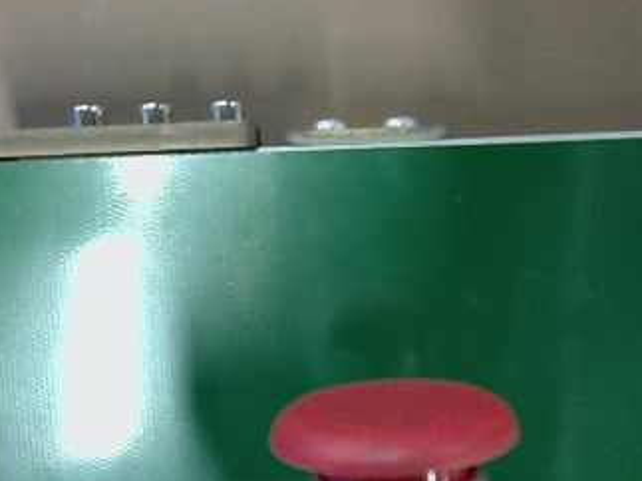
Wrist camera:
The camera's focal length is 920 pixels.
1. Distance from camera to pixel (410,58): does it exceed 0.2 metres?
yes
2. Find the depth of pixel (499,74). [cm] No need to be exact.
Somewhere near 26 centimetres.
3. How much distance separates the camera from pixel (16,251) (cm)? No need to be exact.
That's 19 centimetres.
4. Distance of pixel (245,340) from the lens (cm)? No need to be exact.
Estimated at 19 centimetres.
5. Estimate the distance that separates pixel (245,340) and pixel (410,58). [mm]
103 millimetres or so.
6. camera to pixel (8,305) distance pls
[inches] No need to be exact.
It's about 8 inches away.
